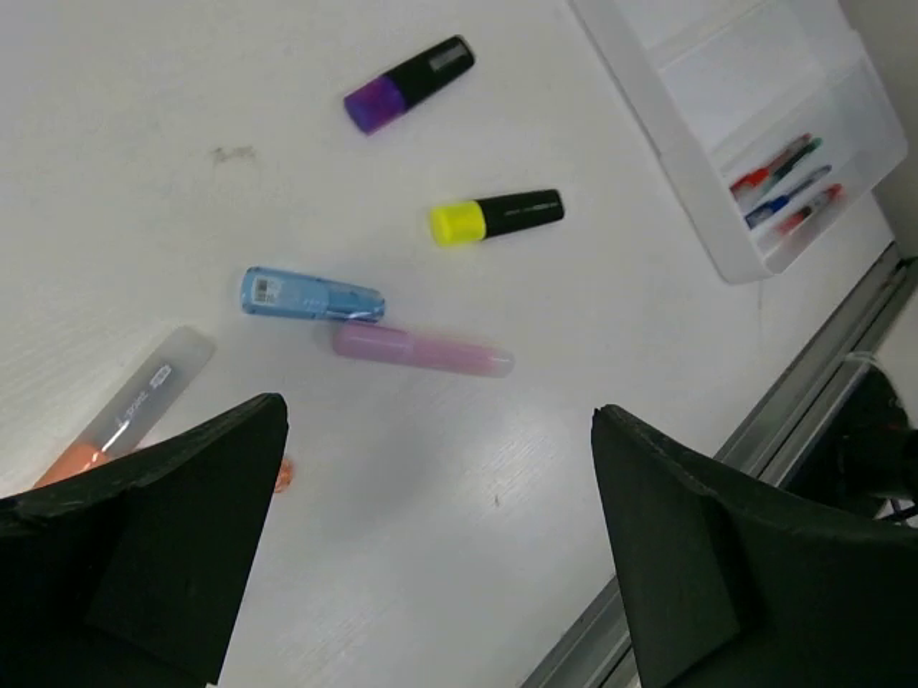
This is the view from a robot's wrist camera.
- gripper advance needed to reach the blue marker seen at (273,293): 14.5 cm.
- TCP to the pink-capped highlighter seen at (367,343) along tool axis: 13.5 cm.
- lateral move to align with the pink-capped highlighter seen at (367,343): Left 5.0 cm.
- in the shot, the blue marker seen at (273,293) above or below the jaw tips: Above.
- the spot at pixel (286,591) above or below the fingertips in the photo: Below.
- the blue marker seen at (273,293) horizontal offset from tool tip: Left 10.1 cm.
